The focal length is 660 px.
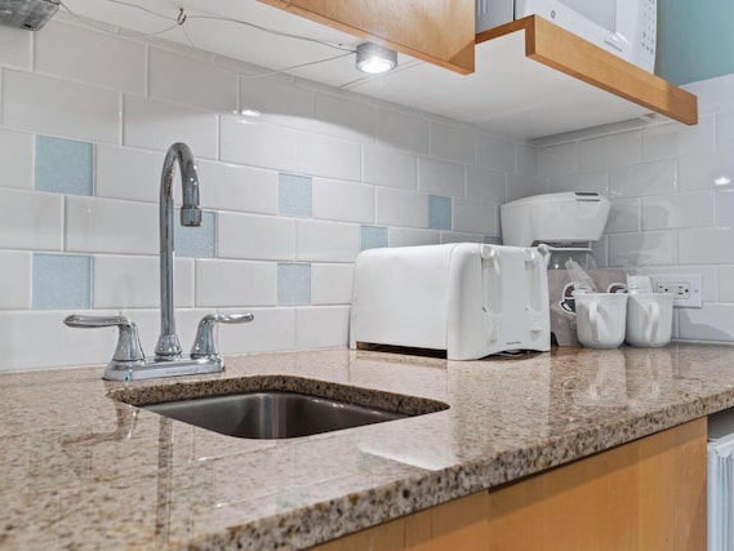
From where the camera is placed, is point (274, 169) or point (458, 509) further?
point (274, 169)

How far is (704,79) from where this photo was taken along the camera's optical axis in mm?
1671

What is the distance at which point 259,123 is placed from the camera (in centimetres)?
133

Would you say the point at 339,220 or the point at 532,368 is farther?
the point at 339,220

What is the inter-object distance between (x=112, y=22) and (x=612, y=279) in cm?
125

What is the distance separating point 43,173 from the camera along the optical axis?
1.05m

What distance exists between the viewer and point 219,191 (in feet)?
4.16

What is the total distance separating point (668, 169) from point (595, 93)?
39 centimetres

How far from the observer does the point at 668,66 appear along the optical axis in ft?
5.77

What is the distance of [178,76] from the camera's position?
121 cm

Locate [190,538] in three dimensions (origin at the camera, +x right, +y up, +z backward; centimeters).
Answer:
(-10, -15, -38)

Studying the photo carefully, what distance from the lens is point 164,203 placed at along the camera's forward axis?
1.07m

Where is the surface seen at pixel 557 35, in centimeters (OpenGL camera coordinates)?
(36, 45, -125)

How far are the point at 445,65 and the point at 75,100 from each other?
636 mm

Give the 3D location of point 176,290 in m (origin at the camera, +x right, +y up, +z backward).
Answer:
(-0.35, -0.03, -1.20)

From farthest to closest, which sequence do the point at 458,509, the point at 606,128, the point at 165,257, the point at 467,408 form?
1. the point at 606,128
2. the point at 165,257
3. the point at 467,408
4. the point at 458,509

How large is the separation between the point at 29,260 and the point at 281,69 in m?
0.61

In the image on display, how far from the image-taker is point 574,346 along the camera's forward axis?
1.56 m

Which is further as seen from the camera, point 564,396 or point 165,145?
point 165,145

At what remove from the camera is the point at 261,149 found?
4.38 ft

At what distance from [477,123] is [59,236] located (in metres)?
1.11

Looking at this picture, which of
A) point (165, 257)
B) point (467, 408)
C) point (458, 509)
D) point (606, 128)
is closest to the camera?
point (458, 509)

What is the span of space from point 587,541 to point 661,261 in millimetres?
1187
